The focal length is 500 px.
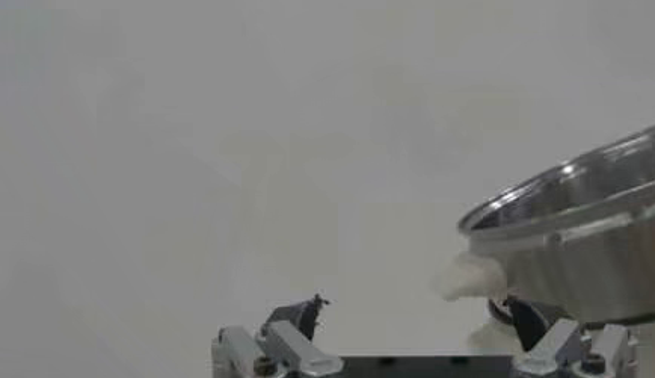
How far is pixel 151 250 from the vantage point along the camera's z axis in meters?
0.67

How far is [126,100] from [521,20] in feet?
1.75

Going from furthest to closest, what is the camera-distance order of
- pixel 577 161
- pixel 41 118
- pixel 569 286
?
pixel 41 118, pixel 577 161, pixel 569 286

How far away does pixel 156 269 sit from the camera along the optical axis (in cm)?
67.0

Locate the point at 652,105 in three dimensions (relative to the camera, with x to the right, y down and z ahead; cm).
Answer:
(47.1, -12.2, 66.4)

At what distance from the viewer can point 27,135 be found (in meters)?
0.65

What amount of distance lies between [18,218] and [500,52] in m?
0.66

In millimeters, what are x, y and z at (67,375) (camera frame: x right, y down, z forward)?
(-329, 238, 673)

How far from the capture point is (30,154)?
25.82 inches

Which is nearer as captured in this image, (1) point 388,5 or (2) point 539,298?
(2) point 539,298

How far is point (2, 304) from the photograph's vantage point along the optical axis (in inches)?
26.27

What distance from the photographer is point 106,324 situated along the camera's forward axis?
0.67 meters

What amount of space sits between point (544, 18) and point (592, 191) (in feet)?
0.99

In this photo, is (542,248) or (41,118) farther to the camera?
(41,118)

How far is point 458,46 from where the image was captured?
2.173 ft

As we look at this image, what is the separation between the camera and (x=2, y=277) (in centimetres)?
66.5

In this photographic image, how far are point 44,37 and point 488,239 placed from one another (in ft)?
1.95

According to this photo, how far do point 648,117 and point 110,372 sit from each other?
815mm

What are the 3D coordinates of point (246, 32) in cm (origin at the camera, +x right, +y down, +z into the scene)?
(-10.1, -20.0, 65.4)

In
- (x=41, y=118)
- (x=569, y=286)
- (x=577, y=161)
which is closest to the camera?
(x=569, y=286)

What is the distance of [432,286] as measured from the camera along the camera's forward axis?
26.31 inches

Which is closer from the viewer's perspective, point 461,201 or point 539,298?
point 539,298

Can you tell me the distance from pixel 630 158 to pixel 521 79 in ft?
0.78
